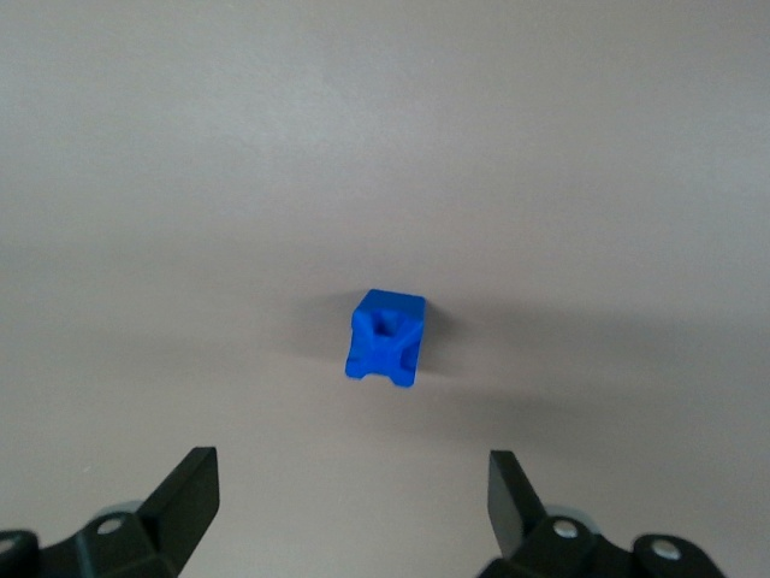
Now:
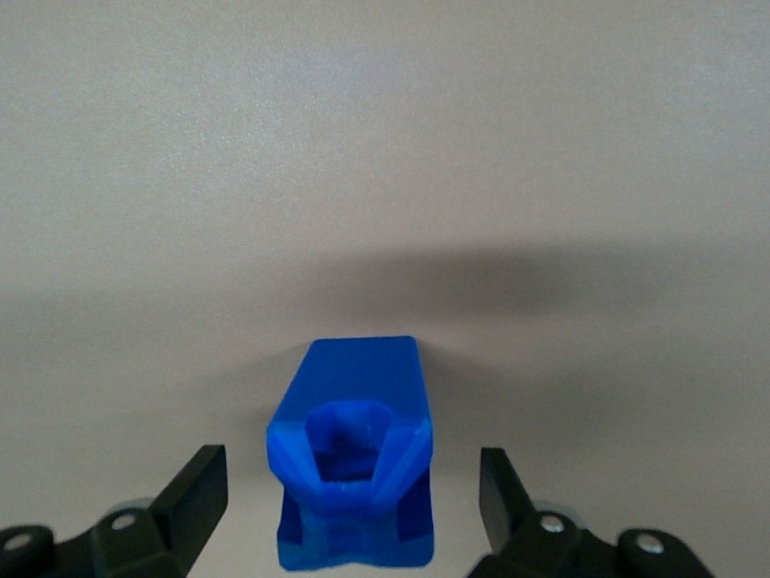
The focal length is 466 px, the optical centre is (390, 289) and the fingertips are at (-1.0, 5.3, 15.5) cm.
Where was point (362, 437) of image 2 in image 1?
[391, 327]
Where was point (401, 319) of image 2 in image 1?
[419, 287]
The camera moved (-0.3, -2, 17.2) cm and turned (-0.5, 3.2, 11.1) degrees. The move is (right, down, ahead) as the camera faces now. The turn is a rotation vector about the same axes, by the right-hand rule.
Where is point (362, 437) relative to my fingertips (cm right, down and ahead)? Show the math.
In image 1: (391, 327)
Lens distortion: small
Without the rotation = (391, 327) rotated by (0.5, -3.2, -11.1) degrees = (372, 325)
Shift in y = 325 - 437 = -112 px
Pixels from centre = 325 - 289 = 36 px
Depth = (focal length · move down - pixels from centre · move ahead) / shift = (466 · (-2) - 36 · 17.2) / (-112) = (-932 - 619.2) / (-112) = -1551.2 / (-112) = 13.8 cm
Right of the camera = (x - centre x) · depth / focal length = (362 - 390) · 13.8 / 466 = -0.8 cm
Down from the camera = (y - centre y) · depth / focal length = (437 - 289) · 13.8 / 466 = 4.4 cm
Offset = (right, down, depth) - fingertips = (-0.8, 4.4, 13.8) - (-1.0, 5.3, 15.5) = (0.2, -0.9, -1.7) cm
Between the fingers? maybe
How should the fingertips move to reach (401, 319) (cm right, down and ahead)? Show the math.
In image 1: (419, 287)
Lens distortion: small
Without the rotation = (419, 287) rotated by (0.5, -3.2, -11.1) degrees = (392, 280)
Shift in y = 280 - 319 = -39 px
Pixels from centre = 280 - 289 = -9 px
Depth = (focal length · move down - pixels from centre · move ahead) / shift = (466 · (-2) - (-9) · 17.2) / (-39) = (-932 - (-154.8)) / (-39) = -777.2 / (-39) = 19.9 cm
Right of the camera = (x - centre x) · depth / focal length = (401 - 390) · 19.9 / 466 = 0.5 cm
Down from the camera = (y - centre y) · depth / focal length = (319 - 289) · 19.9 / 466 = 1.3 cm
Offset = (right, down, depth) - fingertips = (0.5, 1.3, 19.9) - (-1.0, 5.3, 15.5) = (1.5, -4.0, 4.4) cm
Between the fingers? no
